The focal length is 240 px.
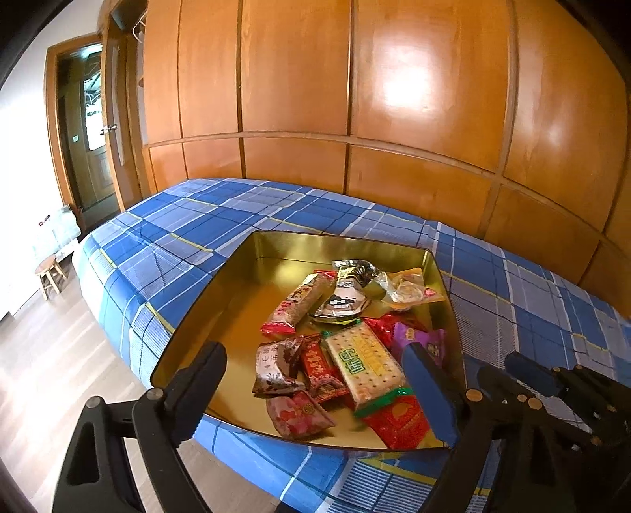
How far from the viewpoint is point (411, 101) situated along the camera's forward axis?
41.6 centimetres

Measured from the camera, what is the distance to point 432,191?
20.37 inches

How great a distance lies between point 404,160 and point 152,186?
1.36 metres

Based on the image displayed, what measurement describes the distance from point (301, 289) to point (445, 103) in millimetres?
512

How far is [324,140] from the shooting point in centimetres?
58.0

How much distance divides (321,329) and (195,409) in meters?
0.22

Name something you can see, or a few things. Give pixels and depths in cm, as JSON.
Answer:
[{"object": "blue plaid sheet", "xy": [245, 221], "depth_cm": 50.1}]

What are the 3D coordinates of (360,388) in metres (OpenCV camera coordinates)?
(0.039, 0.096, 0.188)

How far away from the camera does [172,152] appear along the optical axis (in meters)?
0.89

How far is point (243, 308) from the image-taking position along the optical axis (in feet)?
1.00

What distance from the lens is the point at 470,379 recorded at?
8.52 inches

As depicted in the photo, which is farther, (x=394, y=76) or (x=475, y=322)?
(x=394, y=76)

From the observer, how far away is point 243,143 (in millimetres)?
702

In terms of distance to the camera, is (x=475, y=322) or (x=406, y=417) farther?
(x=475, y=322)

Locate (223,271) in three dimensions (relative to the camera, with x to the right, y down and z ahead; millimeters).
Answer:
(-116, -5, 295)

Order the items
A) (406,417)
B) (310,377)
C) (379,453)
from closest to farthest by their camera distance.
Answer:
(379,453) < (406,417) < (310,377)

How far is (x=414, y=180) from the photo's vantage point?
1.728 feet

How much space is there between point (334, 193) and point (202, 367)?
61.1 cm
